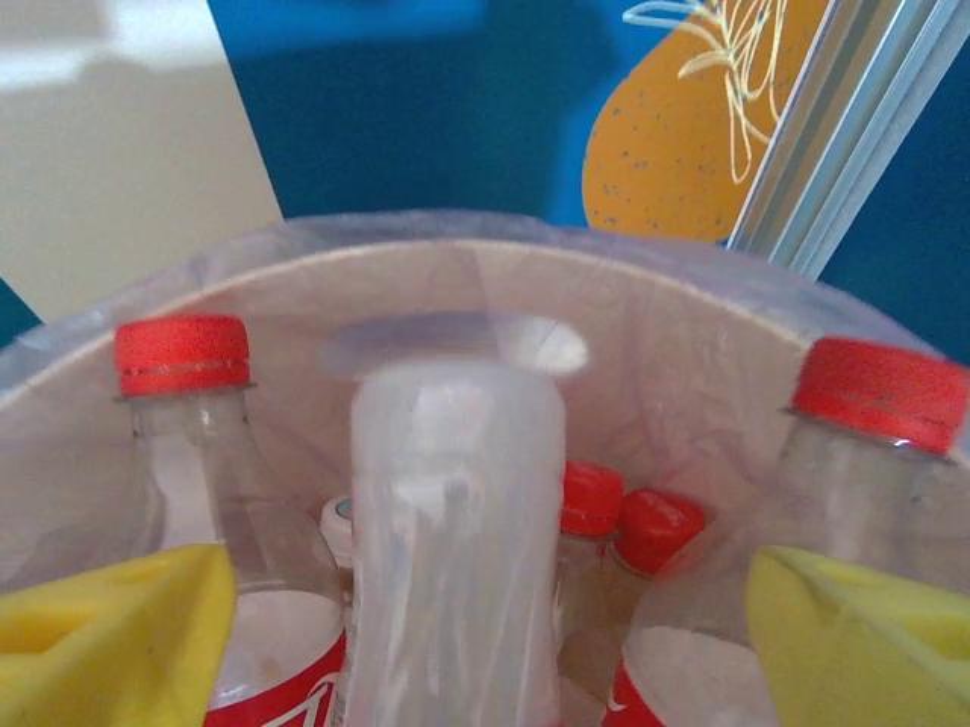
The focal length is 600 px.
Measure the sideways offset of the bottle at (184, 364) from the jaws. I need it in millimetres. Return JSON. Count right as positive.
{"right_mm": -65}

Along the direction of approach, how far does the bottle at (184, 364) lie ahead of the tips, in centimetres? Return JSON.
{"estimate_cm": 4.2}

